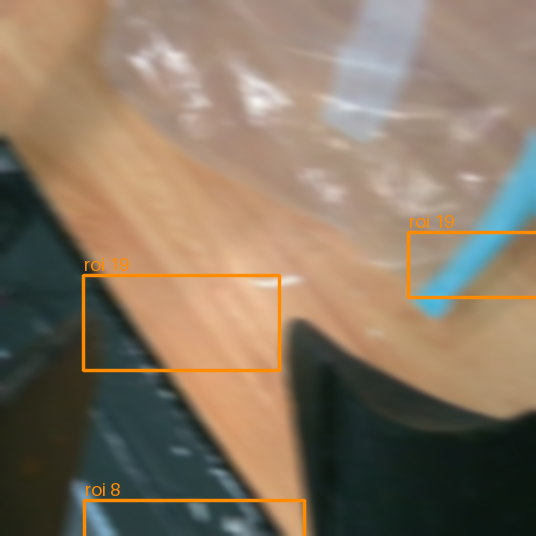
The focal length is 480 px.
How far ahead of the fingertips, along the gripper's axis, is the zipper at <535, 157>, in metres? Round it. 0.10
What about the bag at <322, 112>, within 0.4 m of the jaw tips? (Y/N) Y
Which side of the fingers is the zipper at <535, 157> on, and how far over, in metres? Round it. right 0.15
